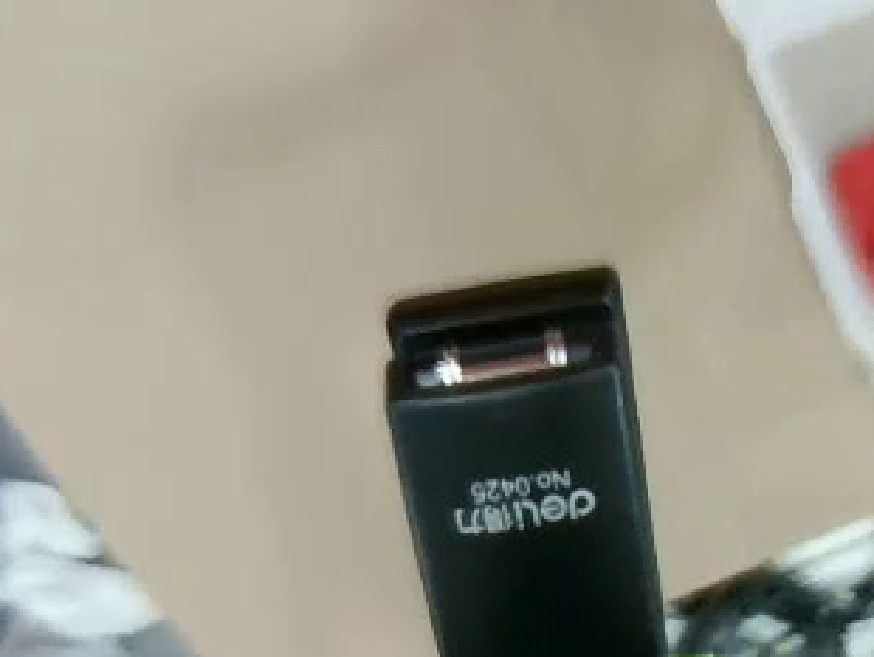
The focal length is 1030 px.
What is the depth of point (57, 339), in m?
0.509
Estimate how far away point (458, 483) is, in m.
0.113
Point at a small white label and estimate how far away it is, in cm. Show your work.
Location: (534, 500)
Edge pixels: (456, 511), (593, 492)
Span in pixels = √((593 − 456)² + (511 − 492)²) = 138 px
Physical span ≈ 1.5 cm
Distance = focal length × physical span / span in pixels = 1030 × 1.5 / 138 = 11.2 cm
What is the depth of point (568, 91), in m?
0.457
